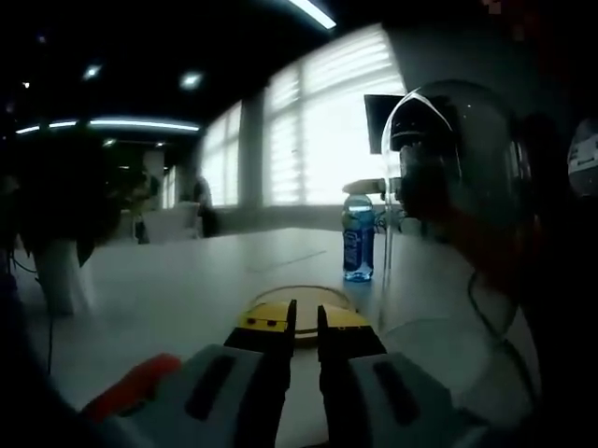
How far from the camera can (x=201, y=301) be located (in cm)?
30.8

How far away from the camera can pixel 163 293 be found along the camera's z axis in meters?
0.31

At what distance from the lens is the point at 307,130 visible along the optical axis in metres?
2.00

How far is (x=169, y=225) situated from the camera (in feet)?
3.86

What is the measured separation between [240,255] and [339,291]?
451 millimetres

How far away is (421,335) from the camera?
0.19m

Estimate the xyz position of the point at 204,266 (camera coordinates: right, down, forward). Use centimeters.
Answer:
(-29.7, 14.7, 52.2)

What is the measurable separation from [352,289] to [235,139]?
3.31m

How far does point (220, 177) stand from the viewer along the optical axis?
3460 mm

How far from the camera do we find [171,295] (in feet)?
1.01

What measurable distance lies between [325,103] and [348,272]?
6.333 feet

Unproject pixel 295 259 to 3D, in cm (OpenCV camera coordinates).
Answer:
(-2.6, 13.7, 62.4)

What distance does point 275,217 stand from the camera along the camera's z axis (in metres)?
2.43

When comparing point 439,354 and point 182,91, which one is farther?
point 182,91

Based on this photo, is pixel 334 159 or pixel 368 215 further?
pixel 334 159

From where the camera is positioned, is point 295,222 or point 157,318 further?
point 295,222

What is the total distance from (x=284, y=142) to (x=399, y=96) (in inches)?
59.59

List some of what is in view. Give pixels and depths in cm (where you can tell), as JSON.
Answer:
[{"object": "clear dome cover", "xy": [458, 168]}, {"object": "white table", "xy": [187, 281], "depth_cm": 39.6}]
